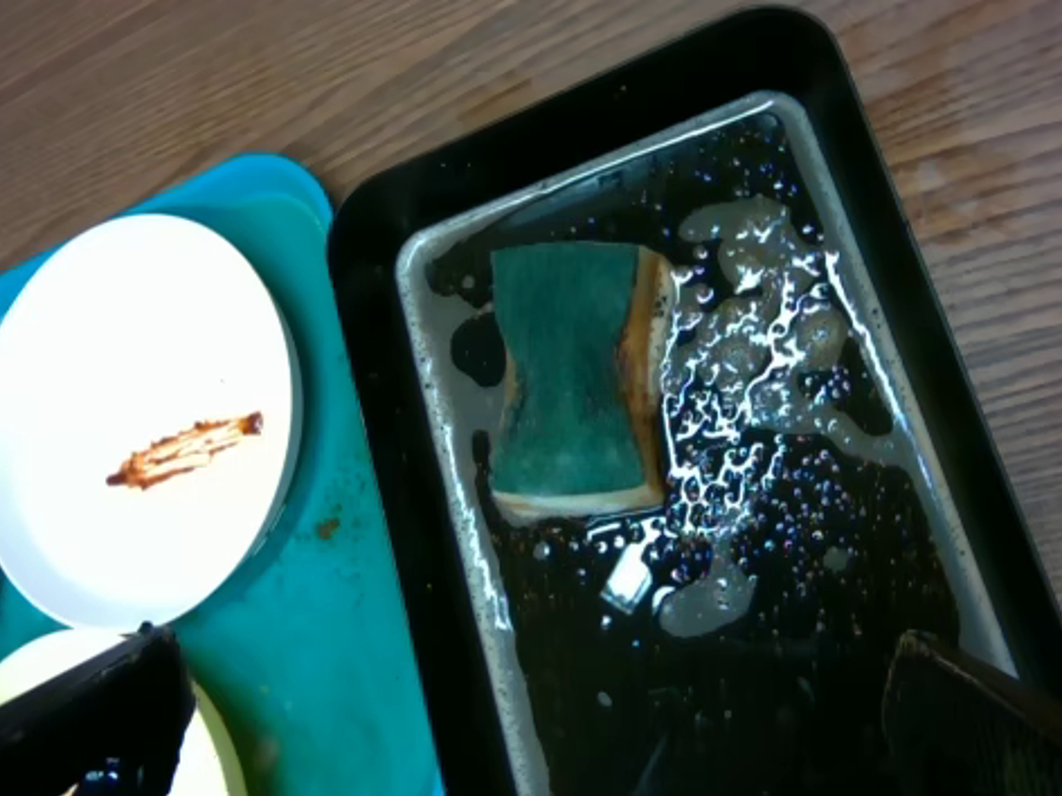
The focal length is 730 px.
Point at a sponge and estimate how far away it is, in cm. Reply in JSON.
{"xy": [579, 381], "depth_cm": 24.5}
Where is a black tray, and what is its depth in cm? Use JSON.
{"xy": [385, 225], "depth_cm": 28.7}
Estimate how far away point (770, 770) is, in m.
0.237
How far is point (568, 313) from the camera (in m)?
0.248
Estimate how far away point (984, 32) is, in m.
0.241
